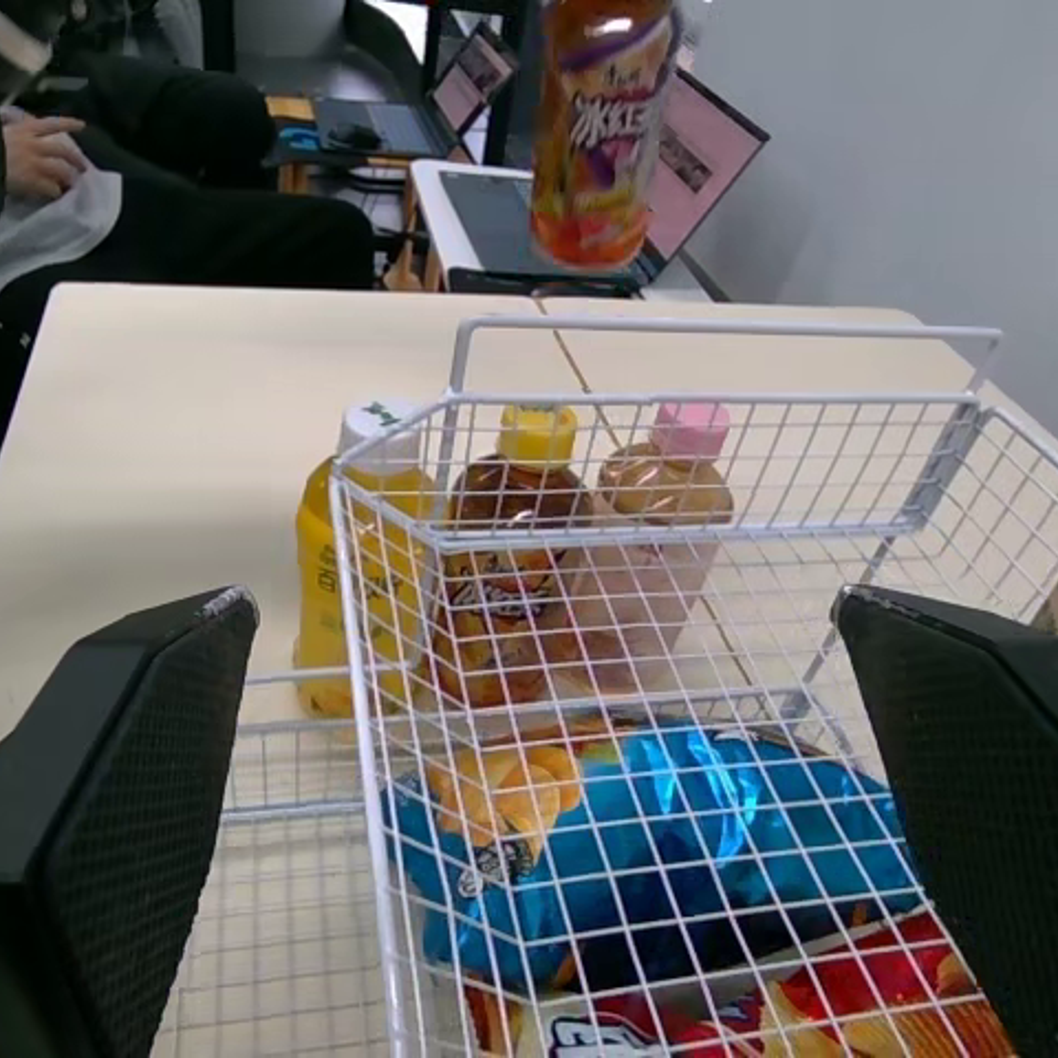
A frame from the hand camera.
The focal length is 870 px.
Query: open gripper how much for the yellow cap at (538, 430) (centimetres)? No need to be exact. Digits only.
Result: 3
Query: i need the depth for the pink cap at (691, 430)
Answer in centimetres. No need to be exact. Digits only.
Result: 35
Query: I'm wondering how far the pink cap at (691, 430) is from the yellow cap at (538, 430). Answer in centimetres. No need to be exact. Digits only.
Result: 6
